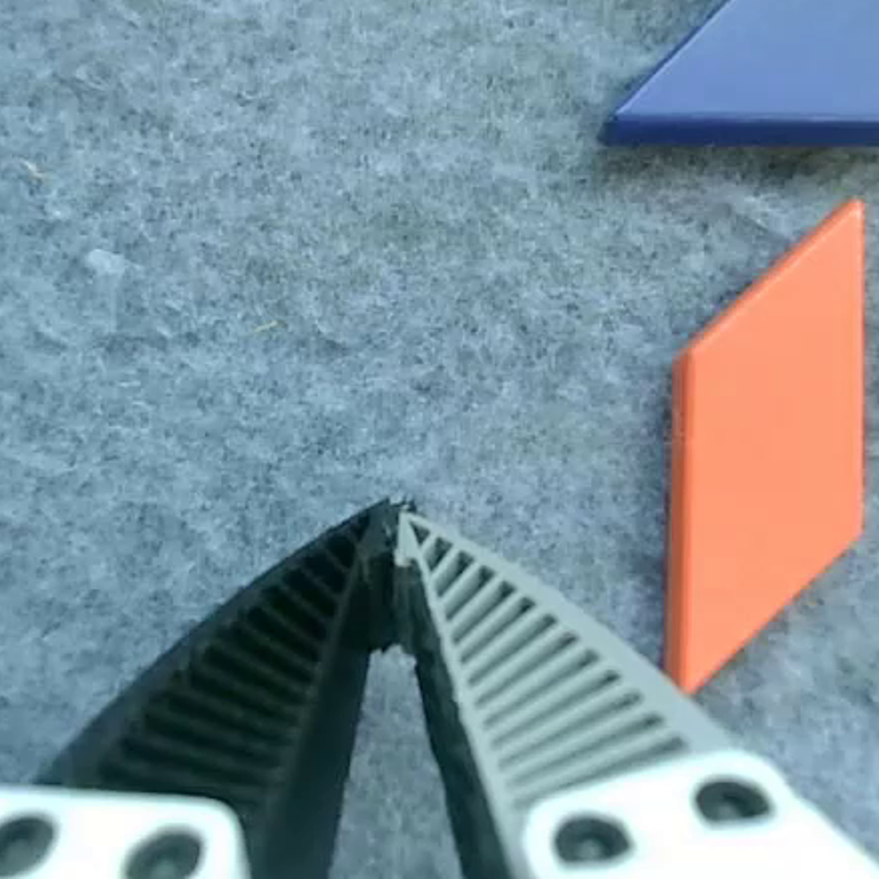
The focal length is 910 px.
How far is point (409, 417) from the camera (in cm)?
13.6
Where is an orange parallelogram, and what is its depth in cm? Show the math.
Pixel: (765, 467)
Endpoints: (674, 443), (861, 449)
Apparent size = √((861 - 674)² + (449 - 443)²) = 187 px
Actual size ≈ 2.6 cm
Depth = focal length × actual size / apparent size = 910 × 2.6 / 187 = 12.7 cm
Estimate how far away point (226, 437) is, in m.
0.135
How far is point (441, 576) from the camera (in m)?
0.109
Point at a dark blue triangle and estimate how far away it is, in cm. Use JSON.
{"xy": [805, 59], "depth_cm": 13.1}
